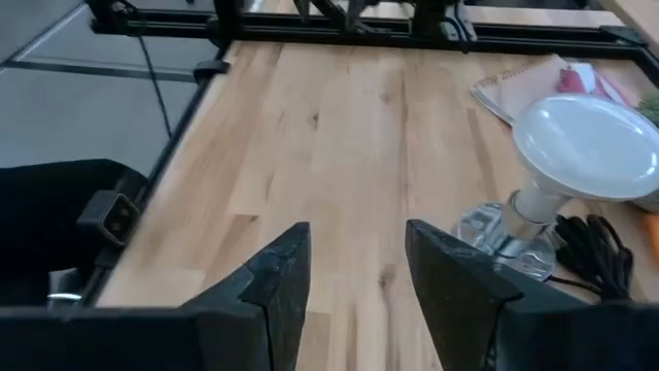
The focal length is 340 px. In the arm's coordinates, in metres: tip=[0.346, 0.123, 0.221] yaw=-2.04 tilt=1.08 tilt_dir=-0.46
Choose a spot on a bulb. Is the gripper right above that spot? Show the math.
Bulb: pixel (584, 149)
Going straight down, the gripper lands: below the image
Error right in the image ≈ 0.155 m
Error up in the image ≈ 0.105 m
Image right, in the arm's axes = (cos(yaw), sin(yaw)) = (cos(-2.04), sin(-2.04)) = (-0.452, -0.892)
Image up, in the arm's axes = (-sin(yaw), cos(yaw)) = (0.892, -0.452)
Move = error right × image right + error up × image up = 0.155 × (-0.452, -0.892) + 0.105 × (0.892, -0.452) = (0.024, -0.186) m
Target = tip + move = (0.346, 0.123) + (0.024, -0.186) = (0.370, -0.063) m
Distance to move = √(0.024² + (-0.186)²) = 0.188 m
Lined up (within 0.02 m)? 0.188 ≥ 0.02, so no
